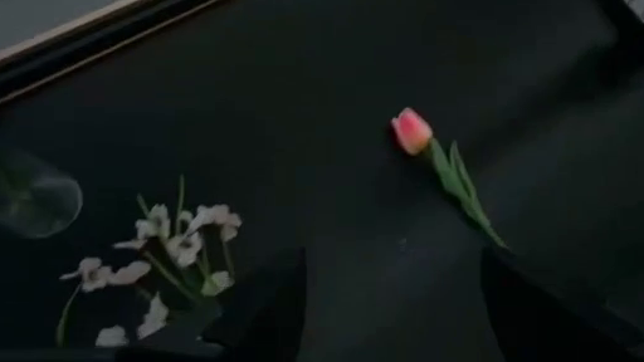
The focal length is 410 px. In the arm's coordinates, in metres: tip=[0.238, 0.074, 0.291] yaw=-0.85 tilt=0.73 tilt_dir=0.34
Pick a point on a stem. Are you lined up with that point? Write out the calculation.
Stem: pixel (67, 308)
Spot straight below the gripper: (270, 310)
Offset right in the image ≈ -0.165 m
Offset up in the image ≈ -0.001 m
Image right, in the arm's axes = (cos(yaw), sin(yaw)) = (cos(-0.85), sin(-0.85)) = (0.660, -0.751)
Image up, in the arm's axes = (-sin(yaw), cos(yaw)) = (0.751, 0.660)
Move = offset right × image right + offset up × image up = -0.165 × (0.660, -0.751) + (-0.001) × (0.751, 0.660) = (-0.110, 0.123) m
New position = tip + move = (0.238, 0.074) + (-0.110, 0.123) = (0.128, 0.197) m
Length of the move = √((-0.110)² + 0.123²) = 0.165 m
Lined up (within 0.02 m)? 0.165 ≥ 0.02, so no
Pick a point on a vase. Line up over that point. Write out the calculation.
Vase: pixel (13, 186)
Spot straight below the gripper: (270, 310)
Offset right in the image ≈ -0.194 m
Offset up in the image ≈ 0.078 m
Image right, in the arm's axes = (cos(yaw), sin(yaw)) = (cos(-0.85), sin(-0.85)) = (0.660, -0.751)
Image up, in the arm's axes = (-sin(yaw), cos(yaw)) = (0.751, 0.660)
Move = offset right × image right + offset up × image up = -0.194 × (0.660, -0.751) + 0.078 × (0.751, 0.660) = (-0.069, 0.197) m
New position = tip + move = (0.238, 0.074) + (-0.069, 0.197) = (0.169, 0.271) m
Length of the move = √((-0.069)² + 0.197²) = 0.209 m
Already lined up (within 0.02 m)? 0.209 ≥ 0.02, so no
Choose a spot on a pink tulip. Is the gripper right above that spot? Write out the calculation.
Pink tulip: pixel (413, 130)
Spot straight below the gripper: (270, 310)
Offset right in the image ≈ 0.133 m
Offset up in the image ≈ 0.186 m
Image right, in the arm's axes = (cos(yaw), sin(yaw)) = (cos(-0.85), sin(-0.85)) = (0.660, -0.751)
Image up, in the arm's axes = (-sin(yaw), cos(yaw)) = (0.751, 0.660)
Move = offset right × image right + offset up × image up = 0.133 × (0.660, -0.751) + 0.186 × (0.751, 0.660) = (0.227, 0.023) m
New position = tip + move = (0.238, 0.074) + (0.227, 0.023) = (0.465, 0.097) m
Length of the move = √(0.227² + 0.023²) = 0.228 m
Lined up (within 0.02 m)? 0.228 ≥ 0.02, so no
